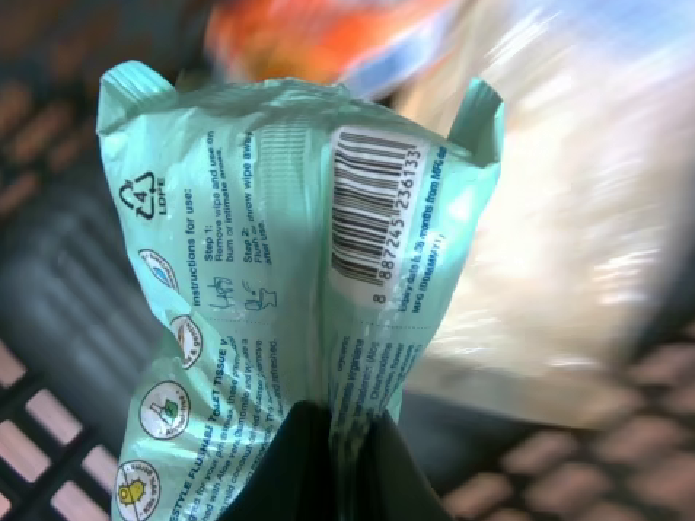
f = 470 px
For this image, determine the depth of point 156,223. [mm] 90 mm or so.
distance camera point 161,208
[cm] The depth is 8.9 cm.
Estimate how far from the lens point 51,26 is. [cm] Close to 12.0 cm.
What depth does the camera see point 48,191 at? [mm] 197 mm, roughly.
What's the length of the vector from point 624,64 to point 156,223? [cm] ~17.6 cm
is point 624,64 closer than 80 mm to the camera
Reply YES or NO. NO.
